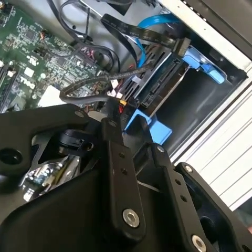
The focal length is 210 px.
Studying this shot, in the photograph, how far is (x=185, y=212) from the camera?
7.9 cm

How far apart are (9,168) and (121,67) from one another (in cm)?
29.4

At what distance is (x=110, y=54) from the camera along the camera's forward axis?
319 mm

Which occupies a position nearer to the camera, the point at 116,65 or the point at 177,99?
the point at 177,99

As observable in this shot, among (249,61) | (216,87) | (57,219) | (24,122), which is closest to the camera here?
(57,219)

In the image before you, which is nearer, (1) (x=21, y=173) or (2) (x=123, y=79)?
(1) (x=21, y=173)

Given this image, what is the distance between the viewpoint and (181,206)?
0.266 feet

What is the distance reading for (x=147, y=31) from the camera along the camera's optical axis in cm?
15.0

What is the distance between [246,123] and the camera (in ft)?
1.260

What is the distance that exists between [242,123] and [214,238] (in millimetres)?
343

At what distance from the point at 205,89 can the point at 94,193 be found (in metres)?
0.213

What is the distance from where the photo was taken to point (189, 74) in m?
0.318

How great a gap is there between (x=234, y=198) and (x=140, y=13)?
42.8cm

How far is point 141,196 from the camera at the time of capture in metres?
0.087

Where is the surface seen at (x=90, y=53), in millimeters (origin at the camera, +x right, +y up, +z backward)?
(-55, 111, -316)

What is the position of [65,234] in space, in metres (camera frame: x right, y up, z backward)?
(-0.017, -0.031, -0.058)

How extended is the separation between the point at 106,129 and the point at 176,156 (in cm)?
13.1

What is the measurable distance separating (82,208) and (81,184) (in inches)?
0.43

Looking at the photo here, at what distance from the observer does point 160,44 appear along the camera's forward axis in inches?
6.36

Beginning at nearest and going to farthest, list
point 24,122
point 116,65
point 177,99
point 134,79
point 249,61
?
1. point 24,122
2. point 249,61
3. point 134,79
4. point 177,99
5. point 116,65

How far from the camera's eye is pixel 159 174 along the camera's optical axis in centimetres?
10.3

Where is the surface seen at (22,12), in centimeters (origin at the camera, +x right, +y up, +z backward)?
(-15.5, 17.0, -30.0)

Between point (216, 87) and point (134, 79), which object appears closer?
point (216, 87)
